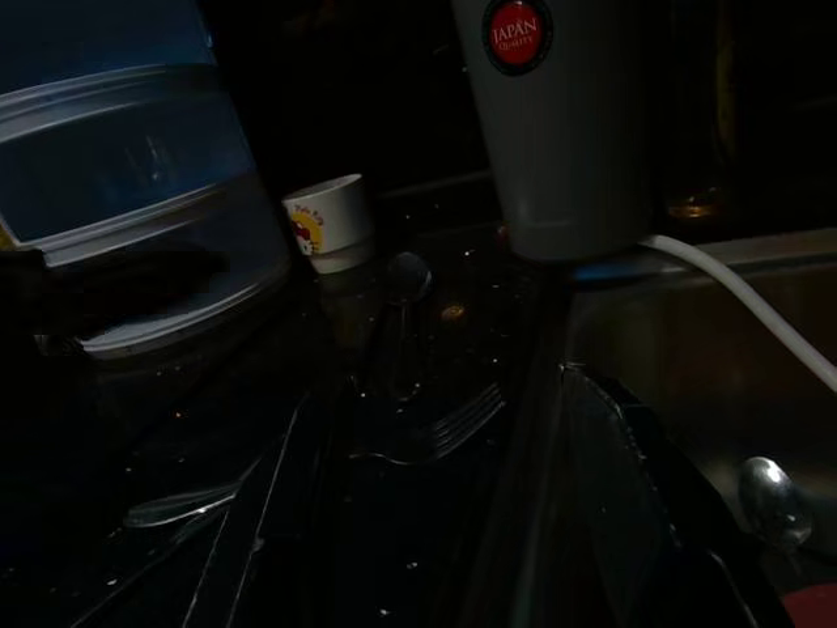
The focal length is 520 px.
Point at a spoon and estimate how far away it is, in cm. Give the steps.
Location: (777, 516)
Endpoints: (752, 527), (799, 501)
Span in the image = sqrt((799 - 752)^2 + (527 - 501)^2) = 54 px
Actual span ≈ 3.5 cm
Depth = focal length * actual span / span in the image = 520 * 3.5 / 54 = 33.7 cm
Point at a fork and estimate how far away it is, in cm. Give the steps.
Location: (425, 444)
Endpoints: (381, 457), (505, 404)
Span in the image = sqrt((505 - 381)^2 + (457 - 404)^2) = 135 px
Actual span ≈ 6.4 cm
Depth = focal length * actual span / span in the image = 520 * 6.4 / 135 = 24.7 cm
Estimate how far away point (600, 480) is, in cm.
8.8
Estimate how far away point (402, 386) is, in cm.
28.9
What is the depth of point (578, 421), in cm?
10.1
